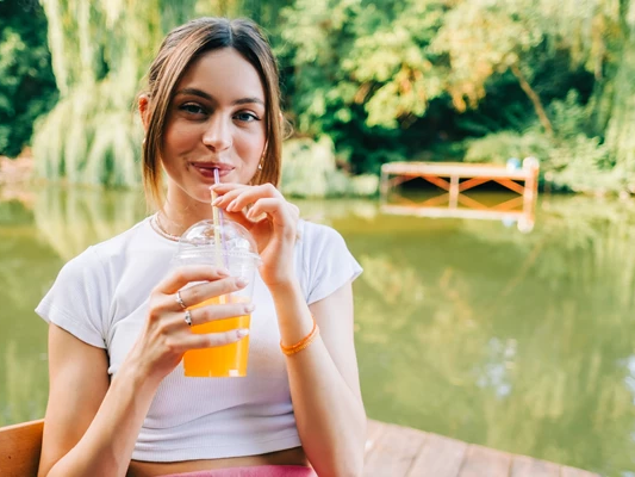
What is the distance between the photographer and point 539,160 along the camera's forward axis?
14.0 m

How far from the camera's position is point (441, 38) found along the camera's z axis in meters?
12.2

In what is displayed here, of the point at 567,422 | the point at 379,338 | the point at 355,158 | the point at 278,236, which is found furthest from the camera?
the point at 355,158

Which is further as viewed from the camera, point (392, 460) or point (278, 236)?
point (392, 460)

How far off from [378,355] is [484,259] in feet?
10.5

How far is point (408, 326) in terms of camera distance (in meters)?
4.52

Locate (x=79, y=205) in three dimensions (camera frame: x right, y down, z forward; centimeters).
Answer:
(-361, -50, 919)

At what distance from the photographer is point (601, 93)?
13.0 metres

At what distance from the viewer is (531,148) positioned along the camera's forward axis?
14.0m

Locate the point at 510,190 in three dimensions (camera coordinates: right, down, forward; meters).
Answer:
(4.30, -1.08, 14.35)

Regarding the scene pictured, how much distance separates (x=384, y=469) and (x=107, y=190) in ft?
31.9

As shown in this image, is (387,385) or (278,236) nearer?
(278,236)

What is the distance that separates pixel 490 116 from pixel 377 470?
1427 cm

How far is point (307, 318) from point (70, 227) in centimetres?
720

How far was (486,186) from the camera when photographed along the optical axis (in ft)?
48.3

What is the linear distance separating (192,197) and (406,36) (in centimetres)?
1181

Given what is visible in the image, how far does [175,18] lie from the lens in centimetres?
869

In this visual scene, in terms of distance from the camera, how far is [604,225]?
9.48 meters

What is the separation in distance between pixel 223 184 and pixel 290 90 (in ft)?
42.5

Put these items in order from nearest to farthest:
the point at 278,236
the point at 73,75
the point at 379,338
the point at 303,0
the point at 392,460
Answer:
1. the point at 278,236
2. the point at 392,460
3. the point at 379,338
4. the point at 73,75
5. the point at 303,0

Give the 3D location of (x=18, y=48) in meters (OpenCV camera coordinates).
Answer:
(-7.03, -4.47, 14.13)

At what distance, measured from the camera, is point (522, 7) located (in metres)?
11.9

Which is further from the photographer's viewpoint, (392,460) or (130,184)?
(130,184)
